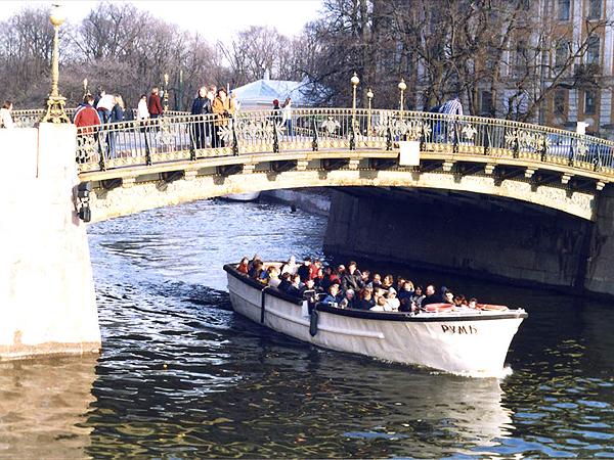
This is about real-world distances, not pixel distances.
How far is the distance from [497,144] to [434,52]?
16166 mm

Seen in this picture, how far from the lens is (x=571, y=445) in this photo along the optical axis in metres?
20.3

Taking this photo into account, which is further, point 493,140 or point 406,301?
point 493,140

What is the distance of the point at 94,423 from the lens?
802 inches

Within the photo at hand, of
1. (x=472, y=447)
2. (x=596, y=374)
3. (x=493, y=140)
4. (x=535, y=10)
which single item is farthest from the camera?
(x=535, y=10)

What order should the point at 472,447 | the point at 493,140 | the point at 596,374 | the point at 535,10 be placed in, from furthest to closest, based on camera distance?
1. the point at 535,10
2. the point at 493,140
3. the point at 596,374
4. the point at 472,447

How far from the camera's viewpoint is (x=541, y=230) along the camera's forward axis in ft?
123

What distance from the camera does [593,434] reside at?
822 inches

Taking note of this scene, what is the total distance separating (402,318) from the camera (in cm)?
2512

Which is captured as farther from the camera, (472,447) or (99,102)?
(99,102)

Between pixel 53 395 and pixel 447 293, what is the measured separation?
8758 millimetres

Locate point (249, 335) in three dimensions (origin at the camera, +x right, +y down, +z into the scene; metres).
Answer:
(-1.30, 2.38, 28.58)

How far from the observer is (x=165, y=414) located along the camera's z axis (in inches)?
837

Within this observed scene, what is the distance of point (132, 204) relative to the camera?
2581cm

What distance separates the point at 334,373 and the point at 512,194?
10.8 metres

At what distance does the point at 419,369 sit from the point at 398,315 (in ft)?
3.86

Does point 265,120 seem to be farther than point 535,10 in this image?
No

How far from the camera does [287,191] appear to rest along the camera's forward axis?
66.5m

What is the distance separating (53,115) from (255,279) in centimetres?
829

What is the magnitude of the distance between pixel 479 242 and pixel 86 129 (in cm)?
1760

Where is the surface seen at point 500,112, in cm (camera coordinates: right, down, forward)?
(866, -523, 5672)

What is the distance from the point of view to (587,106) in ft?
202

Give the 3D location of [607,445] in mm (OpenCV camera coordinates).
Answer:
(4805, 3446, 20328)
